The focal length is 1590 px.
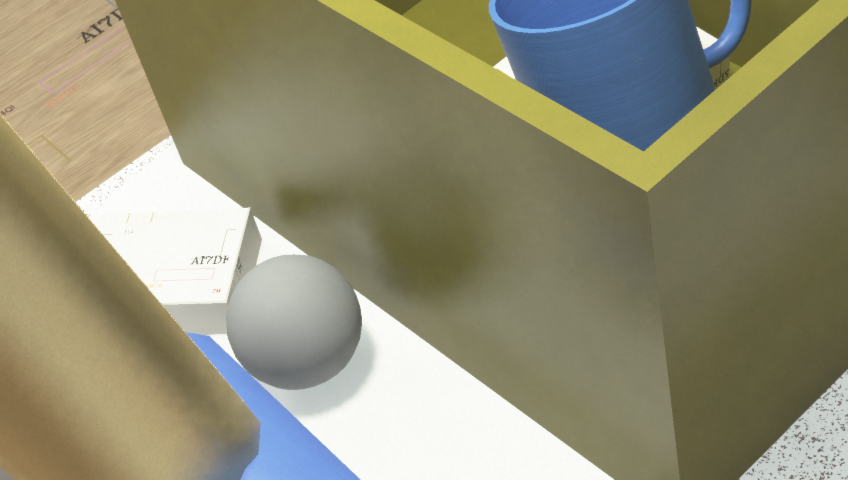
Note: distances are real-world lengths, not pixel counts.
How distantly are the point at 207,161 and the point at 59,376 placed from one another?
398 mm

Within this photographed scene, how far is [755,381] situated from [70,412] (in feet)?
1.003

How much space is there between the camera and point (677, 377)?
62.5cm

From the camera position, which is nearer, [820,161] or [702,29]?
[820,161]

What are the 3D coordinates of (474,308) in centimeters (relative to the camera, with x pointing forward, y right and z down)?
(72.5, 2.3, 3.1)

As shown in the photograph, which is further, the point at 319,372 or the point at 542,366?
the point at 319,372

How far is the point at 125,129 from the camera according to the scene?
1976mm

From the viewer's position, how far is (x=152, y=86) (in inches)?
34.51

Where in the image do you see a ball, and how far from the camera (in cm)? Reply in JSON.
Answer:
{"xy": [293, 322], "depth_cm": 74.9}

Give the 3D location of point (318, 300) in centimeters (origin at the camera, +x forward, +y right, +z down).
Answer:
(75.4, -5.0, 2.9)

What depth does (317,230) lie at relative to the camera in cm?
82.0

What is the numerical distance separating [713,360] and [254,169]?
11.64 inches

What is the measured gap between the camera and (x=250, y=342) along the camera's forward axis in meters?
0.756

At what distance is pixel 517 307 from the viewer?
27.07 inches

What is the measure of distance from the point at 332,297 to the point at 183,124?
17.4 centimetres

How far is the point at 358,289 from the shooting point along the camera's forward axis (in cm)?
82.9

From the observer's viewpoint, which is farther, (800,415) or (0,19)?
(0,19)

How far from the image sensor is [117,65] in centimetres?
206.4
